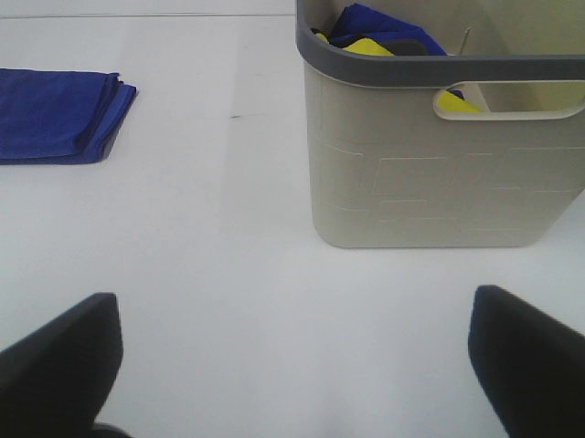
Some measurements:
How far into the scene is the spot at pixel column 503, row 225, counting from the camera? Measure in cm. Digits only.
39.8
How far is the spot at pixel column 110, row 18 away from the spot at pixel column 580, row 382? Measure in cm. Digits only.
77.9
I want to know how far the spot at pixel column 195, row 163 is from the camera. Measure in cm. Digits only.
50.9
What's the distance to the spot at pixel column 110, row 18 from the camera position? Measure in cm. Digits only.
71.0
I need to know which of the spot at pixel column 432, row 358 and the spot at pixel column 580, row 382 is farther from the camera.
spot at pixel column 432, row 358
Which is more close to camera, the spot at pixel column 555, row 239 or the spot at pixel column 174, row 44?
spot at pixel column 555, row 239
